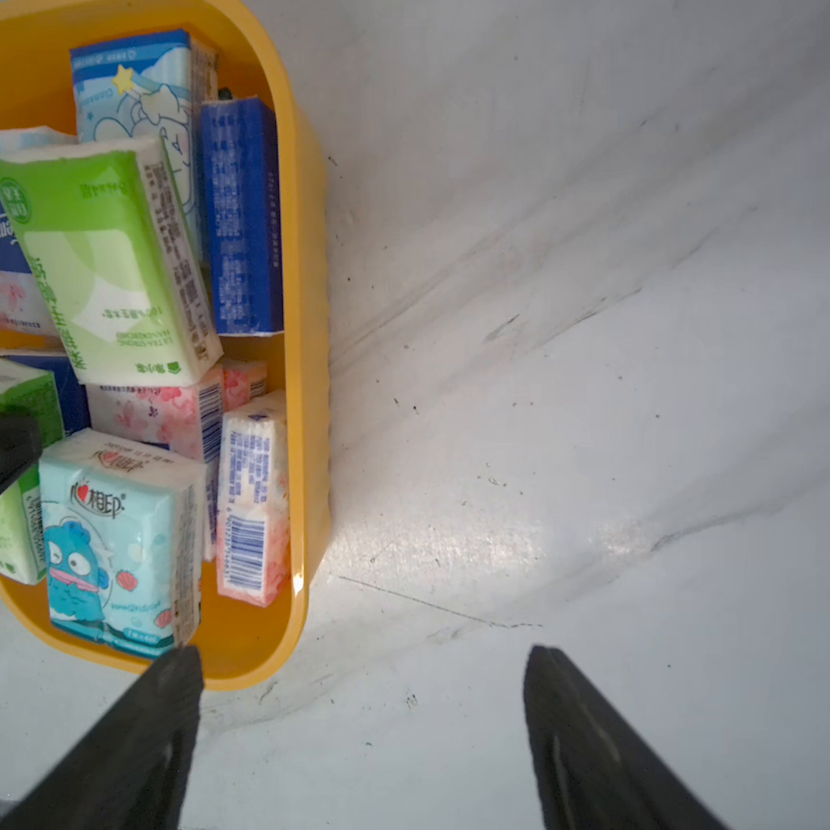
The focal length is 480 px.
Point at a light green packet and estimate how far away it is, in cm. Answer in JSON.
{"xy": [92, 206], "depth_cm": 14.3}
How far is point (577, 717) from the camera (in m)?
0.078
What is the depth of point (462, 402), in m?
0.212
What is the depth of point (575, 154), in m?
0.183
